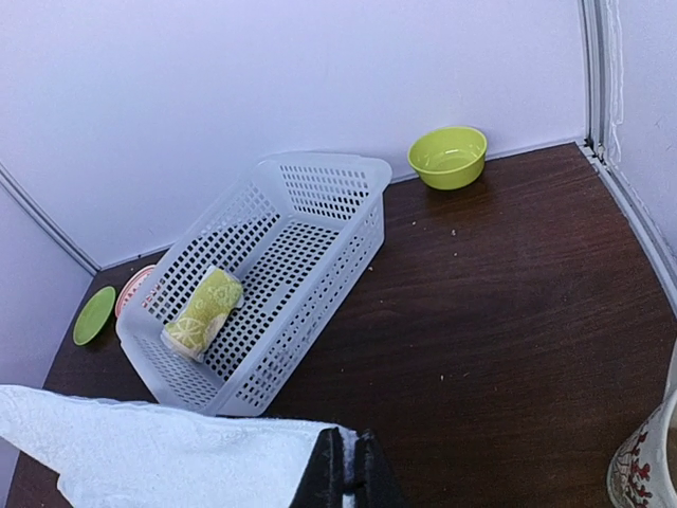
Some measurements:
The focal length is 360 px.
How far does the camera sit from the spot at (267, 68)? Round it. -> 18 in
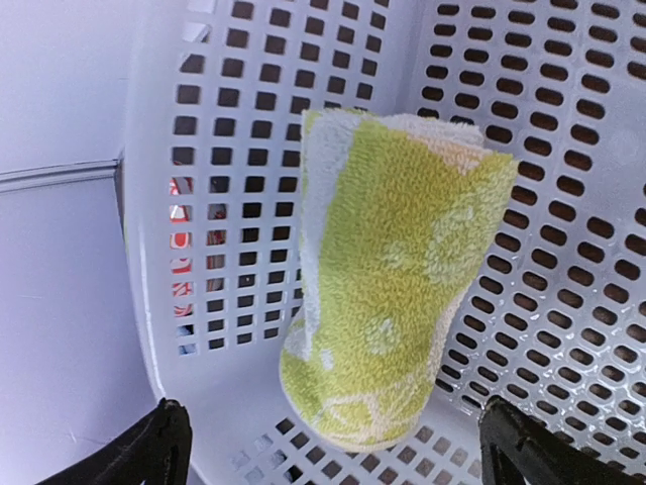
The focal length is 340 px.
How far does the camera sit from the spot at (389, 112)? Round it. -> 5 in
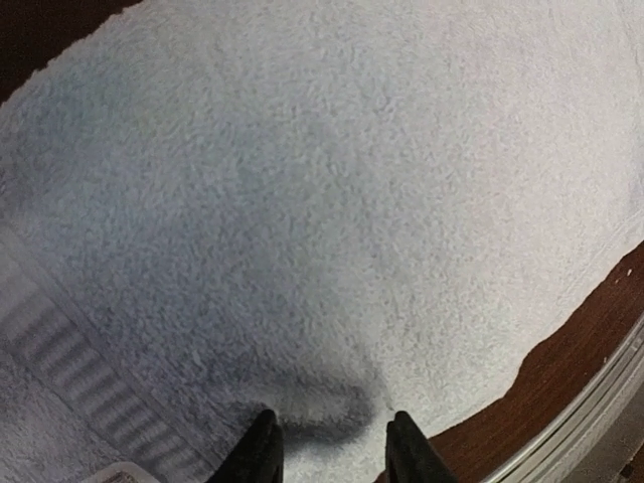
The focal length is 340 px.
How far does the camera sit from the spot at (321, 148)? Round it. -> 3 in
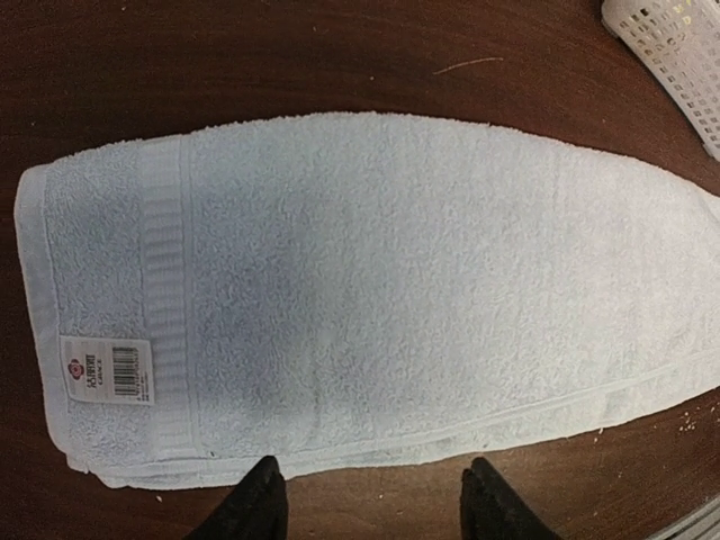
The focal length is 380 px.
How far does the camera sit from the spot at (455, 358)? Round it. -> 7 in
